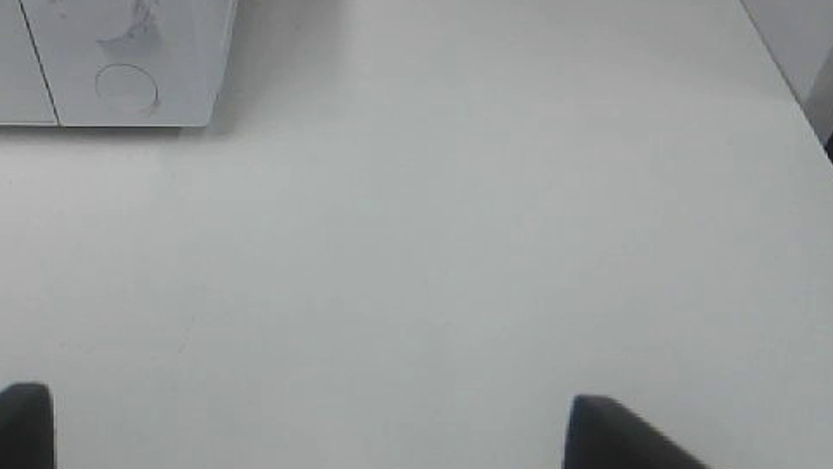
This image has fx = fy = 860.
To get the round button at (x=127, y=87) to the horizontal middle of the wrist-camera image, which way does it need to be moved sideways?
Answer:
right
Is the round button under 2.3 cm across?
Answer:
no
